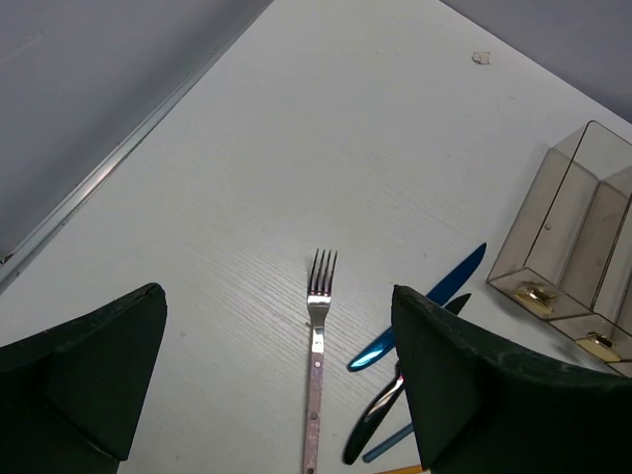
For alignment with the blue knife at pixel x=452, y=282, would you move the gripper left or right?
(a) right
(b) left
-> (a) right
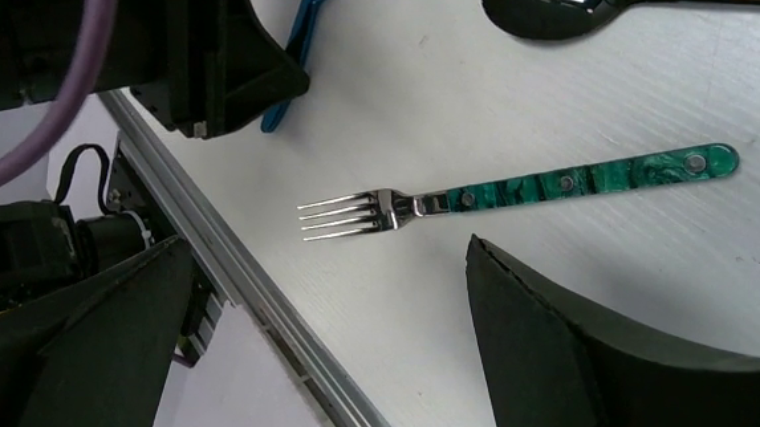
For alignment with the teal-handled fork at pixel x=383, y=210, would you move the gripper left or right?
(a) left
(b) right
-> (b) right
